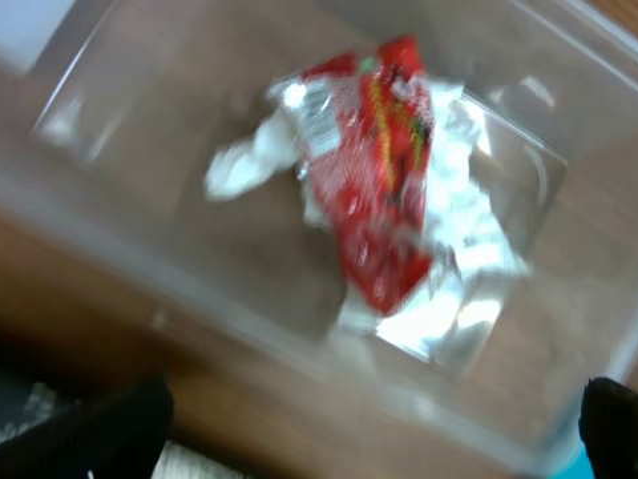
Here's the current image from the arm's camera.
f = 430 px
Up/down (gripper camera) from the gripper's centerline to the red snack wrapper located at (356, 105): up
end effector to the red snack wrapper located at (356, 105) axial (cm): 14.4
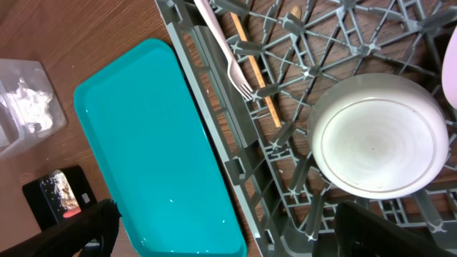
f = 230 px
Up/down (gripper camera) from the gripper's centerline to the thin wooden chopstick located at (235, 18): up
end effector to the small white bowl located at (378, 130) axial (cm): 9.7
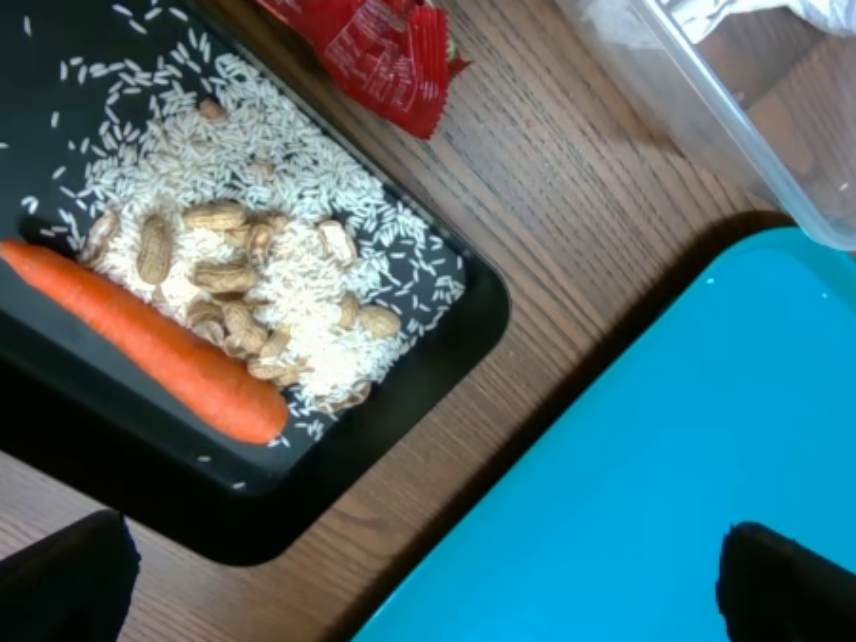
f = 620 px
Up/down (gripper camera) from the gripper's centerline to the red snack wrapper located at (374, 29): up
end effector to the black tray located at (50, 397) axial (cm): 16.1
